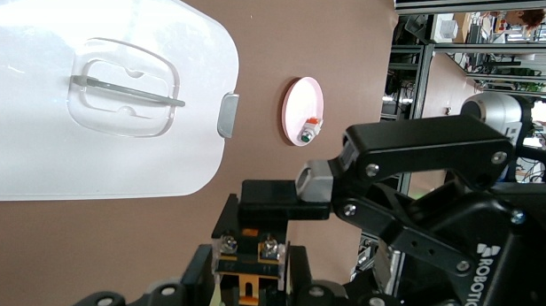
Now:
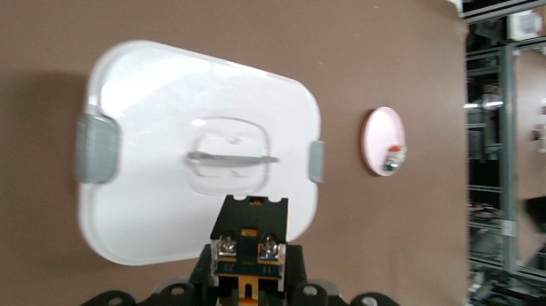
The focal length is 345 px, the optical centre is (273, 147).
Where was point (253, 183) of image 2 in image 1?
[153, 126]
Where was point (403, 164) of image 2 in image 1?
[318, 137]
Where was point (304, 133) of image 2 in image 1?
[220, 82]
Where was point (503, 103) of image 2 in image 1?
[413, 100]
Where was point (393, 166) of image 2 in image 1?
[309, 138]
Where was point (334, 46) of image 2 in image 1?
[269, 3]
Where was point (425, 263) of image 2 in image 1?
[323, 233]
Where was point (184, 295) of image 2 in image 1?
on the gripper
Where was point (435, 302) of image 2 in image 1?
[325, 268]
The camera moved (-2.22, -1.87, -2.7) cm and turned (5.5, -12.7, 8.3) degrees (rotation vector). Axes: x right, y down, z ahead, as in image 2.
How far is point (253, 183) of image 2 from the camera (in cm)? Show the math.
Same point in image 1: (153, 126)
Lens distortion: small
With the camera's turn undone = (153, 126) rotated by (-5.5, 12.7, -8.3) degrees = (234, 171)
Parallax in x = 234 - 253 = -19 px
Pixels from centre = 234 - 273 = -39 px
Depth = (focal length * move right - pixels from centre * move ahead) / parallax = (345 * (-2.22) - (-39) * (-2.7)) / (-19) = (-765.9 - 105.3) / (-19) = -871.2 / (-19) = 45.9 cm
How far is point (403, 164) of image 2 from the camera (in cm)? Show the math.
Same point in image 1: (318, 137)
Lens distortion: small
With the camera's turn undone = (318, 137) rotated by (-5.5, 12.7, -8.3) degrees = (400, 158)
Parallax in y = 158 - 164 = -6 px, too small to triangulate
Estimated depth: about 100.5 cm
